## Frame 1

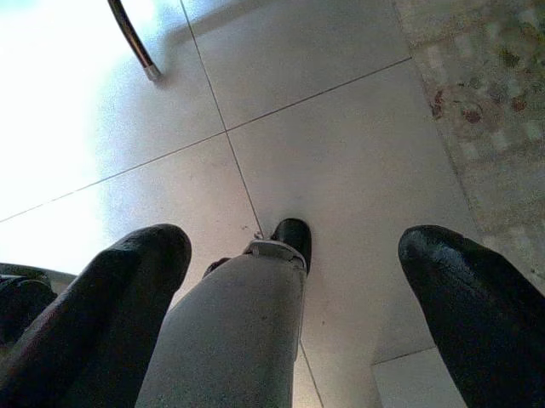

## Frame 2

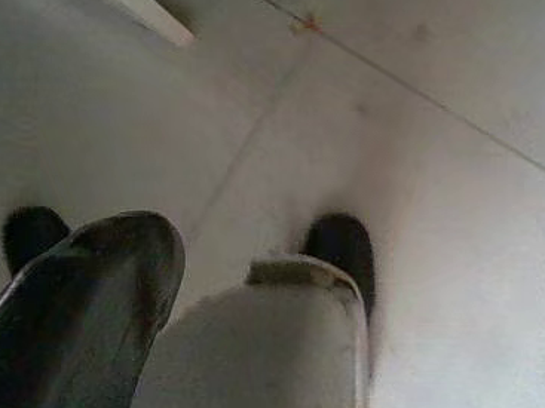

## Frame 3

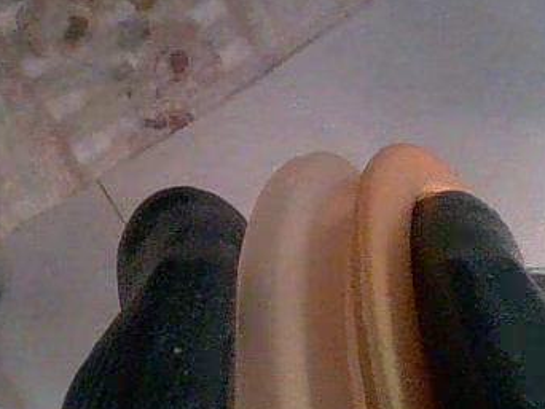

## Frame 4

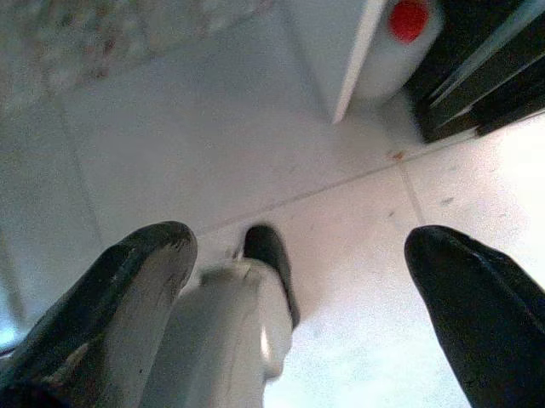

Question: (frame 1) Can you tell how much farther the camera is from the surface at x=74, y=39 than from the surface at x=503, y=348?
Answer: Approx. 61.0 centimetres.

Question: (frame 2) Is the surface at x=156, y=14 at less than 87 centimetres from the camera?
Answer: Yes.

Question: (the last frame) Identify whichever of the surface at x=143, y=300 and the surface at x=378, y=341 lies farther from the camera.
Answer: The surface at x=378, y=341.

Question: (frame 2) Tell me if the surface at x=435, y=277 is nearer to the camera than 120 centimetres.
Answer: Yes.

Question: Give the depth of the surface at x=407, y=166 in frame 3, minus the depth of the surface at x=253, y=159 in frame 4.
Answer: -53.4 centimetres.

